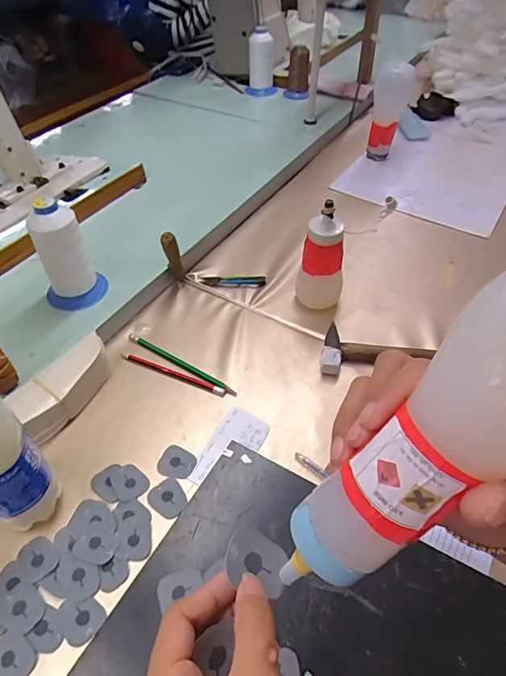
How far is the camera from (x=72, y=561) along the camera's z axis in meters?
0.413

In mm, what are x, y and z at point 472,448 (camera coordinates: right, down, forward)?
(84, 42, 173)

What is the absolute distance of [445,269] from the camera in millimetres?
714

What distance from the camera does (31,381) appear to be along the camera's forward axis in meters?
0.499

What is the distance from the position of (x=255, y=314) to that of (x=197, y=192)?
2.213 feet

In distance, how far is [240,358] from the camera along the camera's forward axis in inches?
22.80

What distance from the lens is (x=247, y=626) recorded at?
21.4cm

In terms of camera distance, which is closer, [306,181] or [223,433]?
[223,433]

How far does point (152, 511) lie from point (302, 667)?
190 millimetres

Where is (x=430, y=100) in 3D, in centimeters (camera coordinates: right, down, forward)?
(41.7, -55.7, 105.8)

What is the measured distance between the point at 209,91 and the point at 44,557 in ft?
3.521

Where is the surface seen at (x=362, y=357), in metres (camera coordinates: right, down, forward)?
(0.139, 0.025, 0.570)

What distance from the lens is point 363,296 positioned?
655mm

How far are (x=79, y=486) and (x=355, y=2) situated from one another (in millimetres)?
1816

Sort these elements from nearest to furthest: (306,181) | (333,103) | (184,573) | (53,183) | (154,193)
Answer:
(184,573)
(53,183)
(306,181)
(333,103)
(154,193)

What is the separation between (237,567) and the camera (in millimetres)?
249

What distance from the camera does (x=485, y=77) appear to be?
3.599 feet

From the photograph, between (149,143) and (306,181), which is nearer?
(306,181)

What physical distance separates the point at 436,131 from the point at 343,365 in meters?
0.730

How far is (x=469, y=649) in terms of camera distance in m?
0.352

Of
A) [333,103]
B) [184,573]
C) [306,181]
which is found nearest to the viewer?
[184,573]

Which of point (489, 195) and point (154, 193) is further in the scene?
point (154, 193)

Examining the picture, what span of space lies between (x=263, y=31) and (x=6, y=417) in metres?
1.024
